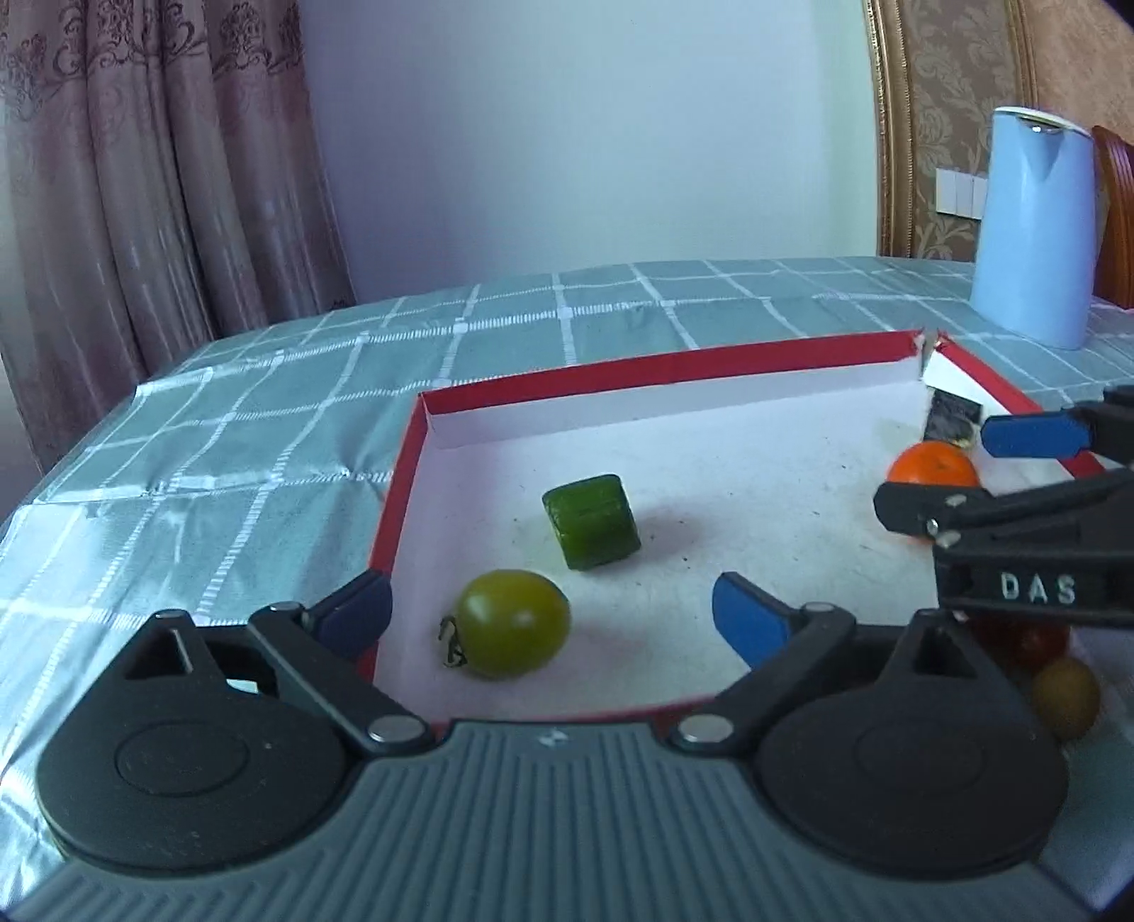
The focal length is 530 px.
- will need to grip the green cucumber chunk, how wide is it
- 2.8 cm
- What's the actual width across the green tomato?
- 3.5 cm
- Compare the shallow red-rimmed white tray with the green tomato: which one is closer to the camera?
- the green tomato
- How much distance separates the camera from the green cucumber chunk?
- 18.2 cm
